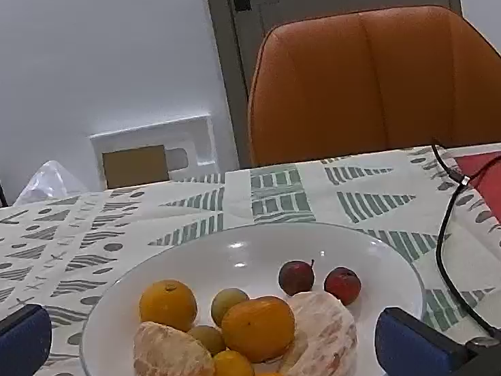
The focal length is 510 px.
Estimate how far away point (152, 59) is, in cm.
182.9
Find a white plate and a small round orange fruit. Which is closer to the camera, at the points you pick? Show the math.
White plate: pixel (247, 259), depth ≈ 38.5 cm
Small round orange fruit: pixel (167, 302), depth ≈ 33.2 cm
Compare the depths: 33.2 < 38.5
Closer: small round orange fruit
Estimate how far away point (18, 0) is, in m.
1.79
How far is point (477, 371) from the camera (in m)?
0.07
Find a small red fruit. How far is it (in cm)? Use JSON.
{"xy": [341, 284], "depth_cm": 32.5}
